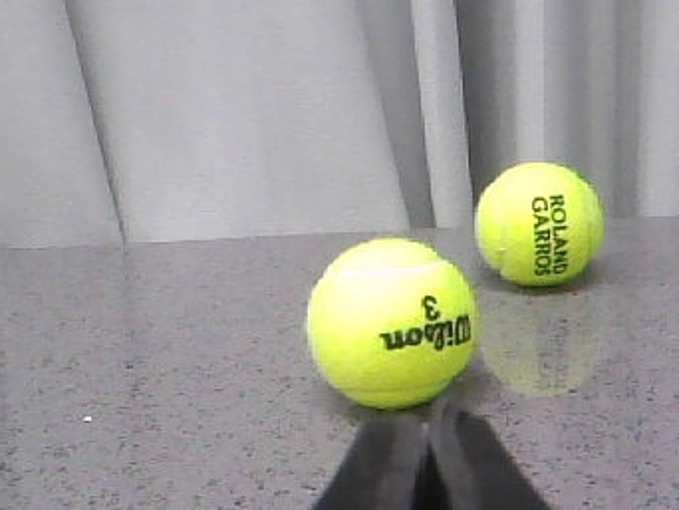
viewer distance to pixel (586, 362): 42.7 cm
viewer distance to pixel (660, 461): 33.7 cm
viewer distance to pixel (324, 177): 66.7 cm
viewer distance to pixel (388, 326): 36.5 cm
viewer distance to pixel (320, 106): 64.9 cm
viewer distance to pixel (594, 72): 64.5 cm
